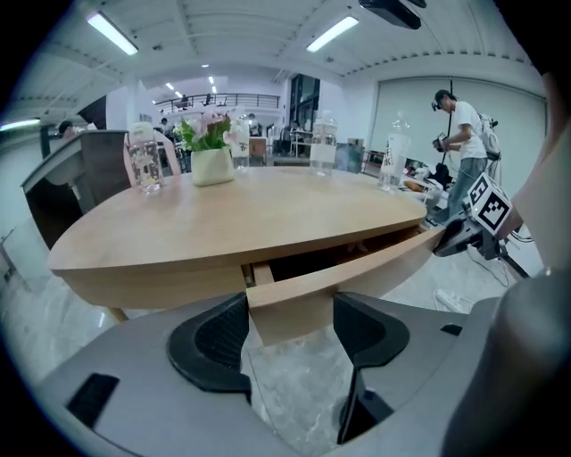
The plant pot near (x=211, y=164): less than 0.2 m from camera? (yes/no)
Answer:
no
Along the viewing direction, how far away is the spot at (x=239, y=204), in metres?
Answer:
approximately 0.181 m
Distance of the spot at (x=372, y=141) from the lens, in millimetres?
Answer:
approximately 2671 mm
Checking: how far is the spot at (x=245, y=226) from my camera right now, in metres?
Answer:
approximately 0.135 m
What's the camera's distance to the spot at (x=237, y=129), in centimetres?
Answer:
approximately 23.4 cm
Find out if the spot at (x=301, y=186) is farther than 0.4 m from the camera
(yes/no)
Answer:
no
